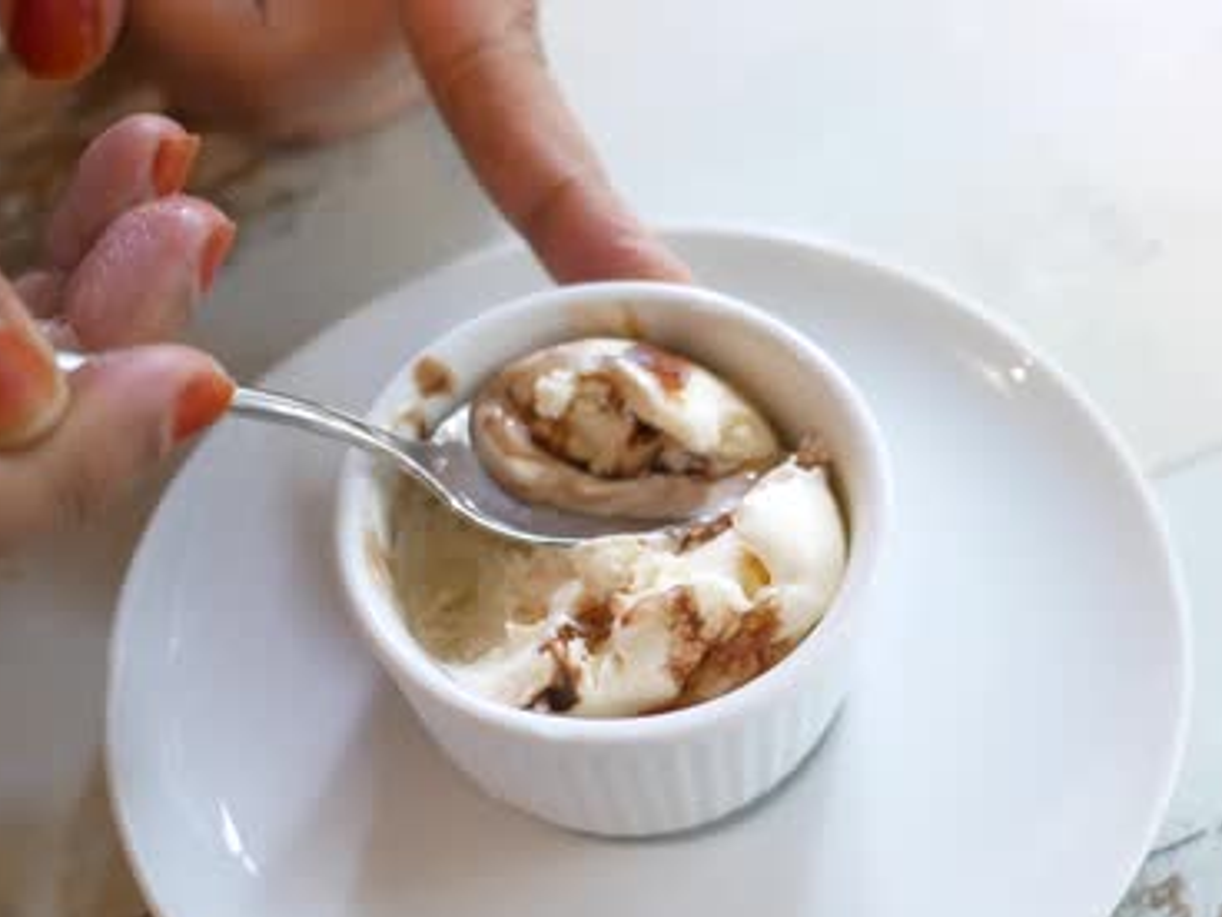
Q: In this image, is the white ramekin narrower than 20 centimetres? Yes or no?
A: Yes.
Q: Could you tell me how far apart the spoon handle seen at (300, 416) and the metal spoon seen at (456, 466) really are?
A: 2.9 centimetres.
